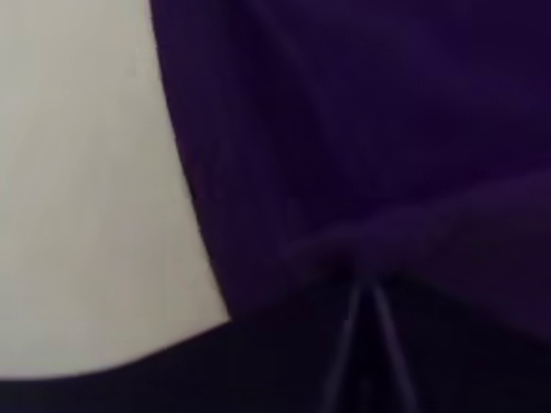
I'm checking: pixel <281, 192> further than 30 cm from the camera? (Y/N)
N
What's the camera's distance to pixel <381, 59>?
Pixel <381, 59> is at a depth of 20.8 cm.
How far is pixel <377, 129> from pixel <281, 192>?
The distance of pixel <377, 129> from pixel <281, 192> is about 3.6 cm.
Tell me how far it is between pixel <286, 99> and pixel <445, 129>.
The vector from pixel <286, 99> to pixel <445, 129> has a length of 5.3 cm.
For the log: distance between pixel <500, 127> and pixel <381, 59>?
The 3D distance between pixel <500, 127> and pixel <381, 59> comes to 4.8 cm.
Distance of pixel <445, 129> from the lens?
Pixel <445, 129> appears at a camera distance of 20.6 cm.
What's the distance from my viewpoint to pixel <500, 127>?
Seen from the camera, pixel <500, 127> lies at a depth of 21.4 cm.
